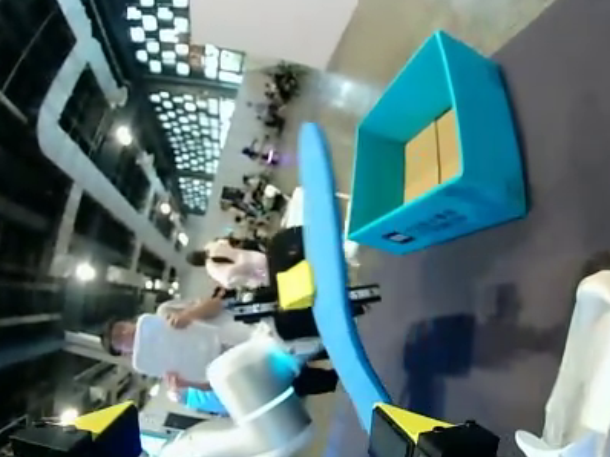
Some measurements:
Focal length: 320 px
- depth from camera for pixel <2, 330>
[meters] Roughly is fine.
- It's 3.4 m away.
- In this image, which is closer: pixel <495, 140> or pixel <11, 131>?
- I'd say pixel <495, 140>.
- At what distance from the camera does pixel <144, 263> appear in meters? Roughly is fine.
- It's 7.4 m away.
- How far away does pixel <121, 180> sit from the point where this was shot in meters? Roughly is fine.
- It's roughly 6.8 m from the lens.
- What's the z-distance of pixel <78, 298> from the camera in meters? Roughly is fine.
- Roughly 5.6 m from the viewpoint.
